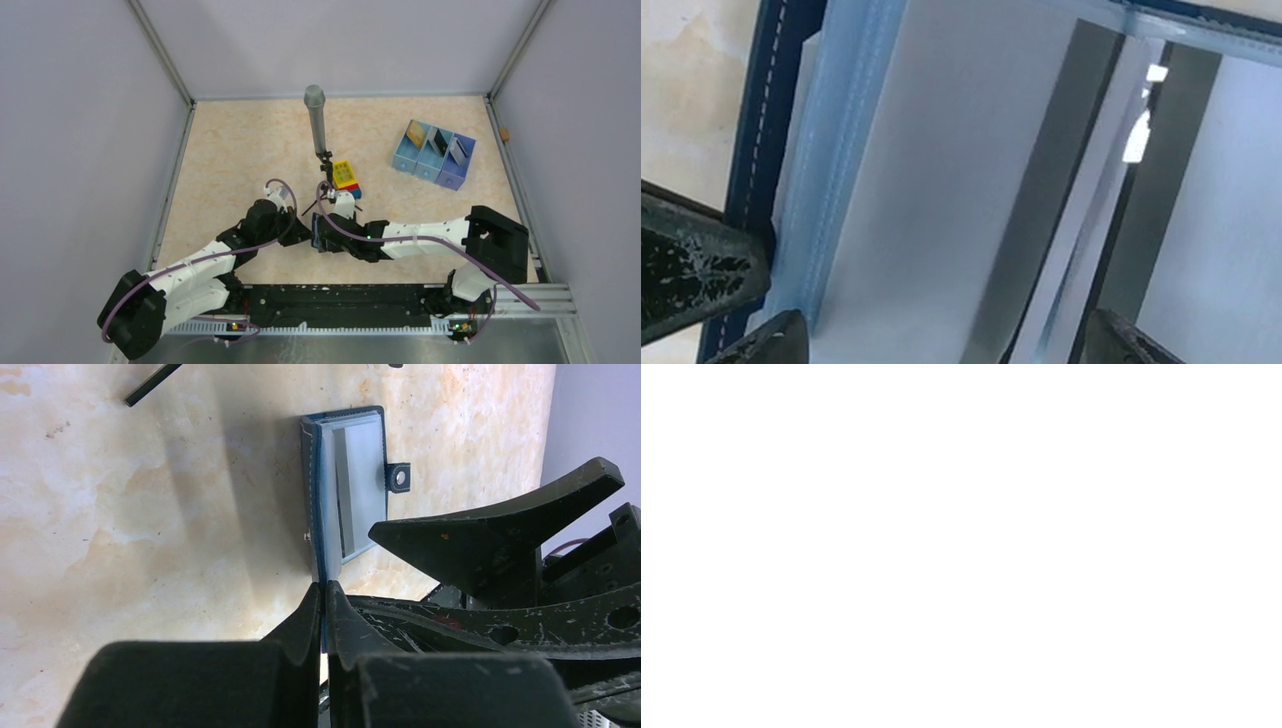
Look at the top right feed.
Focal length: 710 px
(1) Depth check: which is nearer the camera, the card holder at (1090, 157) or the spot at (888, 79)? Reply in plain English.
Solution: In the comparison between the card holder at (1090, 157) and the spot at (888, 79), the closer to the camera is the spot at (888, 79).
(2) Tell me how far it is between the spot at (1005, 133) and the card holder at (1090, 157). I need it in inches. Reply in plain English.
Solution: The vector from the spot at (1005, 133) to the card holder at (1090, 157) has a length of 0.9 inches.
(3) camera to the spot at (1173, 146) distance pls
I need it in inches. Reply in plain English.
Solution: The camera is separated from the spot at (1173, 146) by 6.3 inches.
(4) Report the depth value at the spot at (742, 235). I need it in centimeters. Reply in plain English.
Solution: From the lens, the spot at (742, 235) is about 13.5 centimeters away.
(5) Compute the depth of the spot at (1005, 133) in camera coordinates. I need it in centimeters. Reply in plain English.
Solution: The spot at (1005, 133) is at a depth of 14.2 centimeters.
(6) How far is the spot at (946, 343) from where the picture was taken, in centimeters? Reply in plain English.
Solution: The spot at (946, 343) is at a depth of 15.7 centimeters.
